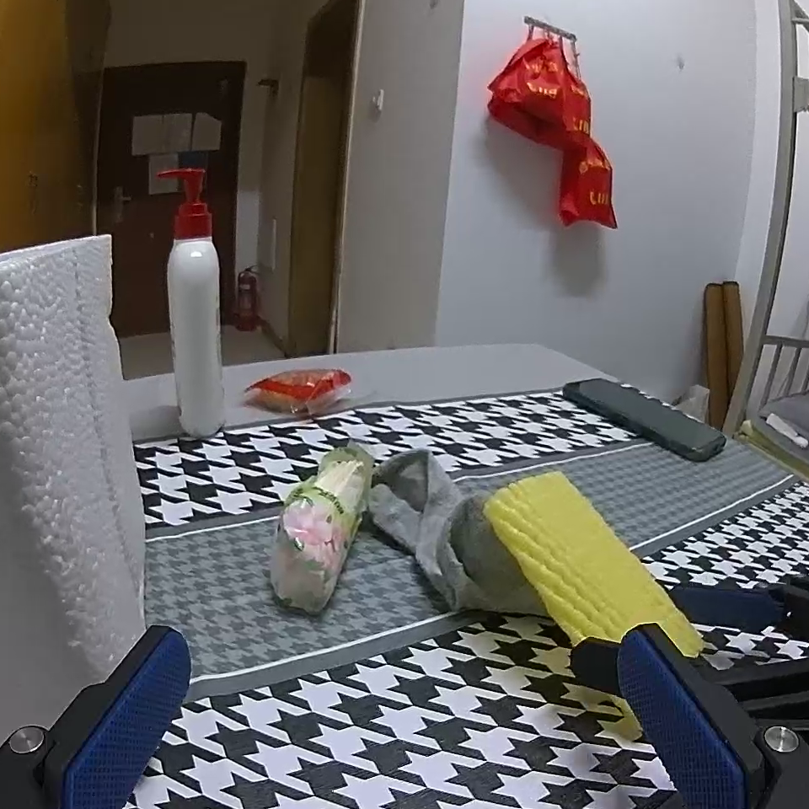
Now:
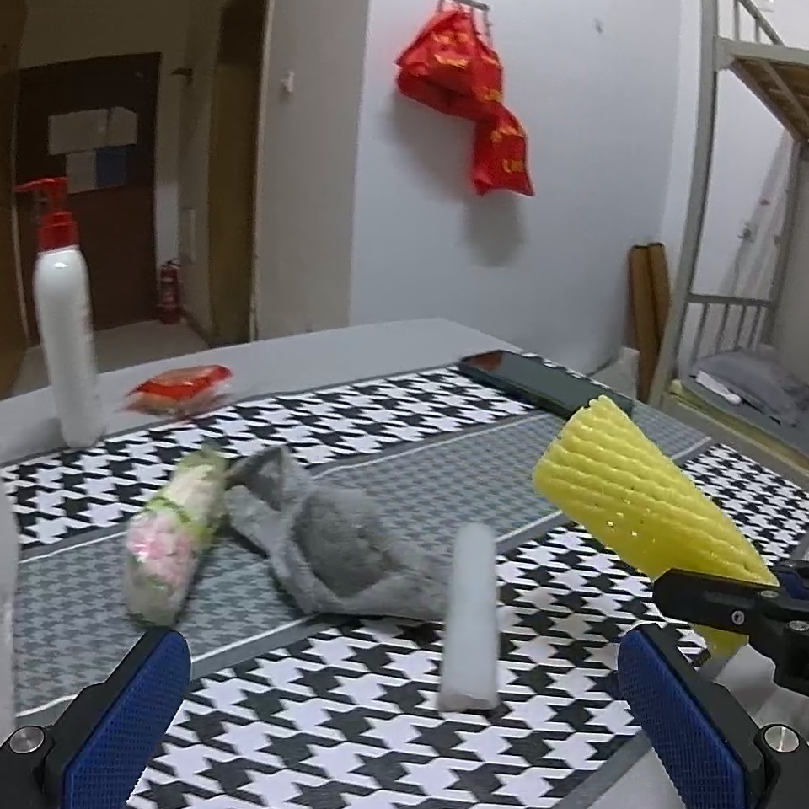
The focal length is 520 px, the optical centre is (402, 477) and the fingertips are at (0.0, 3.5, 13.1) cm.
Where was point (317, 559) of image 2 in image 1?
[472, 560]
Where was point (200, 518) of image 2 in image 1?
[352, 511]
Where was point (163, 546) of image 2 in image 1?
[322, 533]
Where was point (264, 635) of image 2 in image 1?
[413, 626]
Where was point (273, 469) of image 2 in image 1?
[417, 471]
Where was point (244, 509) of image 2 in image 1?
[387, 507]
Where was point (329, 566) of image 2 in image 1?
[484, 567]
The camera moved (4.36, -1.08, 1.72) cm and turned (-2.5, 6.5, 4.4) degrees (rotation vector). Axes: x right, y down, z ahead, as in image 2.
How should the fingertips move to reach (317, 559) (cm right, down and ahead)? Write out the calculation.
Match in image 1: (472, 560)
Lens distortion: small
Without the rotation = (472, 560) rotated by (2.5, -6.5, -4.4) degrees = (418, 533)
Parallax in x = 418 - 317 = 101 px
Pixels from centre = 418 - 402 = 16 px
Depth = (focal length * move right - pixels from centre * move ahead) / parallax = (520 * 4.36 - 16 * 1.72) / 101 = (2267.2 - 27.52) / 101 = 2239.68 / 101 = 22.2 cm
Right of the camera = (x - centre x) * depth / focal length = (317 - 402) * 22.2 / 520 = -3.6 cm
Down from the camera = (y - centre y) * depth / focal length = (559 - 477) * 22.2 / 520 = 3.5 cm
From the fingertips = (right, down, depth) - fingertips = (-3.6, 3.5, 22.2) - (0.0, 3.5, 13.1) = (-3.6, 0.0, 9.1) cm
Between the fingers? no
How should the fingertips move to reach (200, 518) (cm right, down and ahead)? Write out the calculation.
Match in image 1: (352, 511)
Lens distortion: too large to triangulate
Depth ~ 23.3 cm
Right of the camera ~ -9.6 cm
Down from the camera ~ 2.0 cm
From the fingertips = (right, down, depth) - fingertips = (-9.6, 2.0, 23.3) - (0.0, 3.5, 13.1) = (-9.6, -1.5, 10.2) cm
Between the fingers? no
